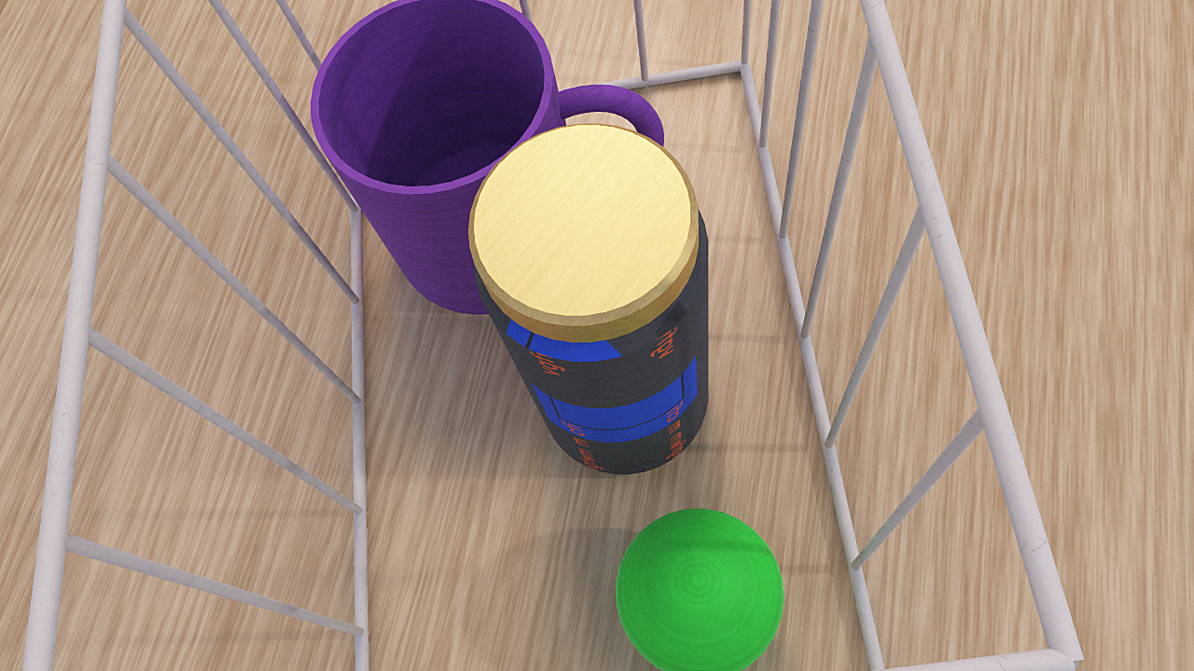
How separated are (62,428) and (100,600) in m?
0.217

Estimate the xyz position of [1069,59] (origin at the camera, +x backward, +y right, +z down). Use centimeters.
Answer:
(-42.3, 21.1, -12.3)

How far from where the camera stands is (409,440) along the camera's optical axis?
0.387m

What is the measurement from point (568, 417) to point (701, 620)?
0.249 ft

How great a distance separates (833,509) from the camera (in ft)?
1.173

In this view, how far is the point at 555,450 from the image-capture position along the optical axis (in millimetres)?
378

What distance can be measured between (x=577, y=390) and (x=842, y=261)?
167 millimetres

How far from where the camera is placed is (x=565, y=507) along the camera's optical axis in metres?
0.369

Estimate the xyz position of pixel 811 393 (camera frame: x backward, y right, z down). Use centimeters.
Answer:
(-37.2, 8.4, 2.3)

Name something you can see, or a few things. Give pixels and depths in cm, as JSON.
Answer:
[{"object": "ball", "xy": [700, 592], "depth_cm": 29.6}]

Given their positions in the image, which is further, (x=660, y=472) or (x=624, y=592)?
(x=660, y=472)

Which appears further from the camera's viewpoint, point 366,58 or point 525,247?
point 366,58

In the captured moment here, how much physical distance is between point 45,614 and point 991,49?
41.9cm

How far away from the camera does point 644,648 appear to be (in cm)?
30.8

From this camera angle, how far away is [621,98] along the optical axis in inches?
13.42

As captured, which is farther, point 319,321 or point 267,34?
point 267,34

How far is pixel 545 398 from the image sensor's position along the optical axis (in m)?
0.303

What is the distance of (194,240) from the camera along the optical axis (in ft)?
0.866
